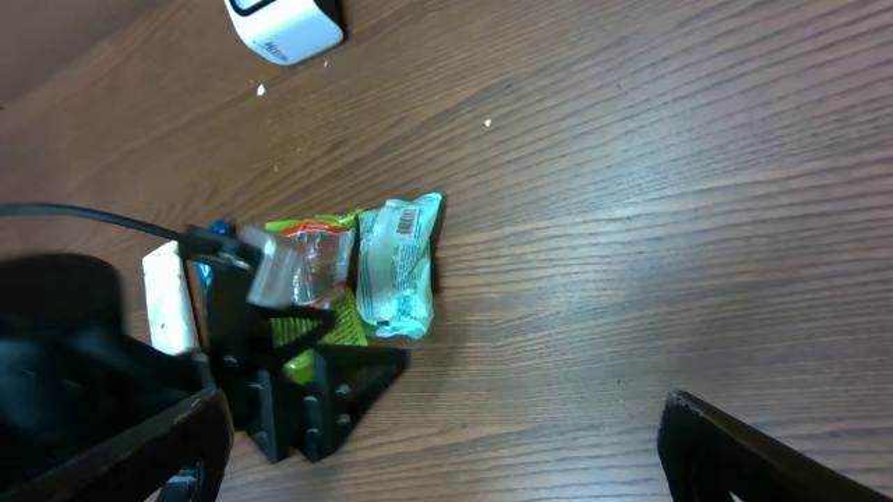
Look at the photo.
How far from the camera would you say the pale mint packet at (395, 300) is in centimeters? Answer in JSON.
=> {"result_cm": 37.9}
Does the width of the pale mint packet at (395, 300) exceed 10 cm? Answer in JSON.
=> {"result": false}
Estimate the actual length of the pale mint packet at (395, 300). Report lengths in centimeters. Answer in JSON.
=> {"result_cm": 11.5}
